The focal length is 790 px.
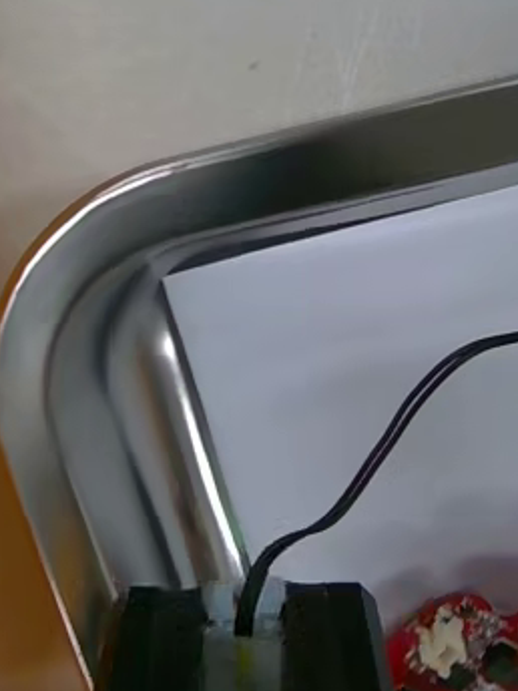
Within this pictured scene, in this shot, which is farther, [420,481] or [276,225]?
[420,481]

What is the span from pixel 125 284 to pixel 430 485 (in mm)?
76

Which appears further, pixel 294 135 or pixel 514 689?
pixel 514 689

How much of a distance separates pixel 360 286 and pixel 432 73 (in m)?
0.041

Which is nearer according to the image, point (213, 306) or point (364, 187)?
point (364, 187)

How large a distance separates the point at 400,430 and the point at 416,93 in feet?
0.217

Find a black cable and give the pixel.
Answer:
[386, 448]

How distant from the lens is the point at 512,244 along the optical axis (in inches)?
5.71

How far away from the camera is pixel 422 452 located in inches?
6.41

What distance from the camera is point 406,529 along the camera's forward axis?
0.558 feet

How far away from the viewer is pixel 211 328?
0.495ft

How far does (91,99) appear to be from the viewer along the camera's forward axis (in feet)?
0.444

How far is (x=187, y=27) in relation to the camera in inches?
5.14

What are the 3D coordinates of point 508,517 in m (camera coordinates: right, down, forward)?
(0.052, 0.035, 0.169)

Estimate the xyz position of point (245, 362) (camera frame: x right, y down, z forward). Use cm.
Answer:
(-0.3, 0.3, 15.4)

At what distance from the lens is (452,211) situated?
142 millimetres

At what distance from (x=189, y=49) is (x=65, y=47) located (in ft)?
0.071

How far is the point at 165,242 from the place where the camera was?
0.116 meters
